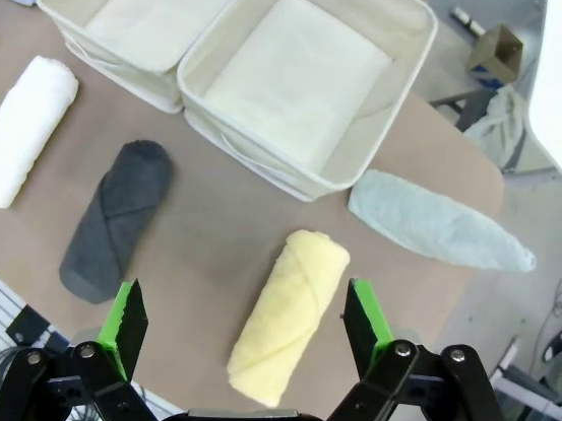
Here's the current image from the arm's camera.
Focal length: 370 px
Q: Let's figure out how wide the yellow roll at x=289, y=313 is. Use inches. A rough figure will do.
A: That'd be about 3 inches.
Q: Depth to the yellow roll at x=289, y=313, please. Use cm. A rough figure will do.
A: I'd say 42 centimetres.
